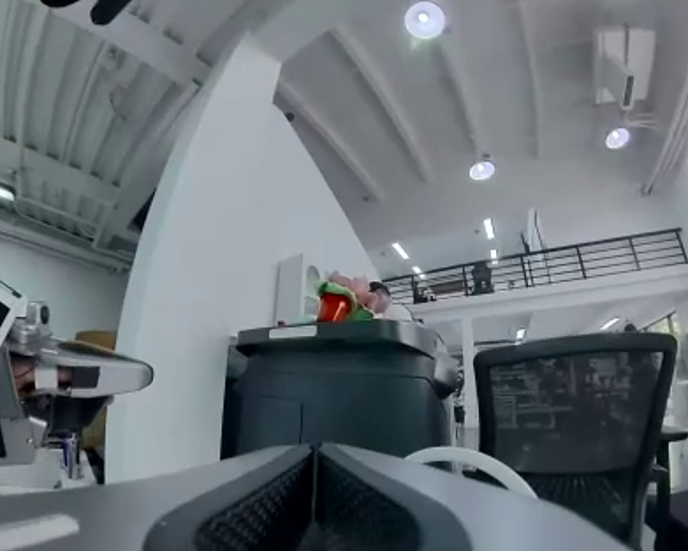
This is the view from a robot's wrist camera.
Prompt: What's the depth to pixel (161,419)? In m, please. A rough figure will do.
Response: 0.4 meters

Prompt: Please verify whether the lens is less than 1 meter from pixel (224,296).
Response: Yes

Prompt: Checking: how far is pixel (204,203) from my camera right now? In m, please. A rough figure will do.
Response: 0.7 meters

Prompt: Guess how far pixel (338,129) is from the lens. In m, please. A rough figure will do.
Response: 5.1 meters

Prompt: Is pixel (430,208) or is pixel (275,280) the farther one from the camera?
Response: Pixel (430,208)

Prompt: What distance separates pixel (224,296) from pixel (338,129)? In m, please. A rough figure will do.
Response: 5.4 meters

